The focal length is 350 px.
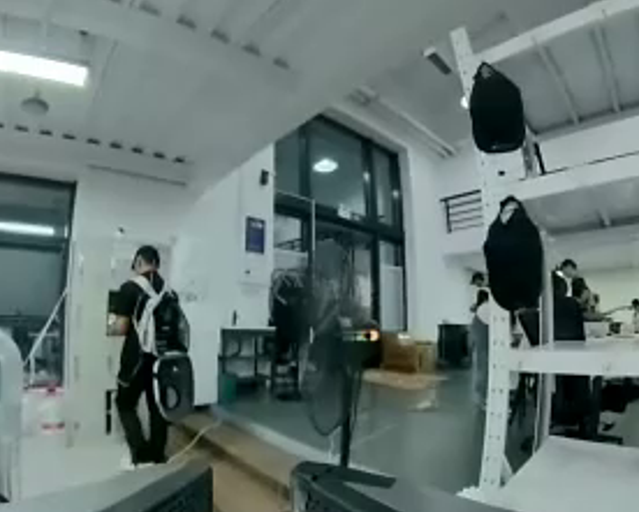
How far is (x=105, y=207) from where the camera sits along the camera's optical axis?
3.028 m

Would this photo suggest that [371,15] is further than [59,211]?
No

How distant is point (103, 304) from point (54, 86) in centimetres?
180.7

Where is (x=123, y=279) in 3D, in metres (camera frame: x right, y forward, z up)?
(-1.674, 2.704, -0.178)

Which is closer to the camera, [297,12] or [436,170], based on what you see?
[297,12]

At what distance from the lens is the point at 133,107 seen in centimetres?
254.0

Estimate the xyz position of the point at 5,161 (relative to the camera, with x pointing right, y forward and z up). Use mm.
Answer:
(-2867, 2458, 985)

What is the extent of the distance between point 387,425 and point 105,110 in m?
3.607

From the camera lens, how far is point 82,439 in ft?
7.251

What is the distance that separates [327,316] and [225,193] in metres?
3.069

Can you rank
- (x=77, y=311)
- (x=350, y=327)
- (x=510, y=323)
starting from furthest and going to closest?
1. (x=77, y=311)
2. (x=350, y=327)
3. (x=510, y=323)

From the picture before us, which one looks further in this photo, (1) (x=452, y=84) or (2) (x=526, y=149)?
(1) (x=452, y=84)

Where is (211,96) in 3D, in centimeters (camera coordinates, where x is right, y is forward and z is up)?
(-79.9, 254.6, 126.4)

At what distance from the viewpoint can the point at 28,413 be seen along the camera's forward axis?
1.989 meters

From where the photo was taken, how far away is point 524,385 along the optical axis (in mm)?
2450

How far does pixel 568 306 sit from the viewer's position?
154.2 cm

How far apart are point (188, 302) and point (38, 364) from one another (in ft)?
5.291

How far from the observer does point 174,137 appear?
308.8 cm

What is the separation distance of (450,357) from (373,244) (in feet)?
7.852

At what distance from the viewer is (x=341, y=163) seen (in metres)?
5.994

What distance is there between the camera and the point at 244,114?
276.7 centimetres

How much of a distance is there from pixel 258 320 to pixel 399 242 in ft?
11.644

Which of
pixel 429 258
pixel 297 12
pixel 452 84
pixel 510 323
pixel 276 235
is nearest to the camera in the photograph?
pixel 510 323
